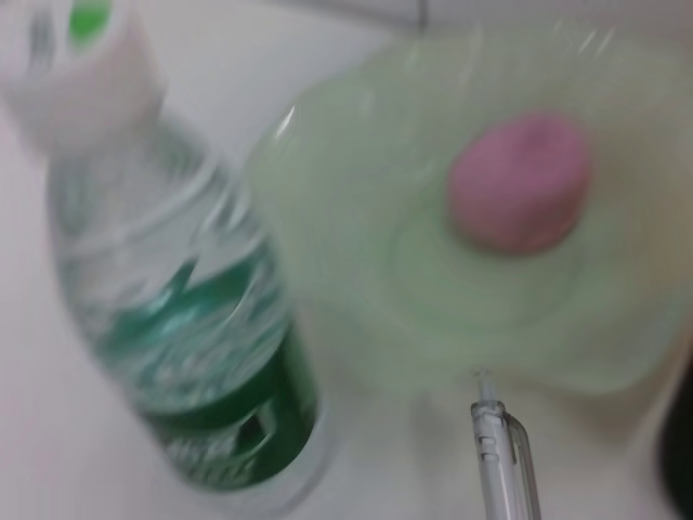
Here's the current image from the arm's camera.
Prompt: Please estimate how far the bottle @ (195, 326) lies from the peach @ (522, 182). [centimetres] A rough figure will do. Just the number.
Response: 17

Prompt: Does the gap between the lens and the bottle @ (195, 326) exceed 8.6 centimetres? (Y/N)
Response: Y

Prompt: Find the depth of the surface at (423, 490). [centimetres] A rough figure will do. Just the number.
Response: 24

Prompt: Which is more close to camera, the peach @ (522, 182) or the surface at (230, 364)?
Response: surface at (230, 364)

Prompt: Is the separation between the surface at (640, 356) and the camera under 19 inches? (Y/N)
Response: Y

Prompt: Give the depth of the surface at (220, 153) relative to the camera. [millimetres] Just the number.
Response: 374

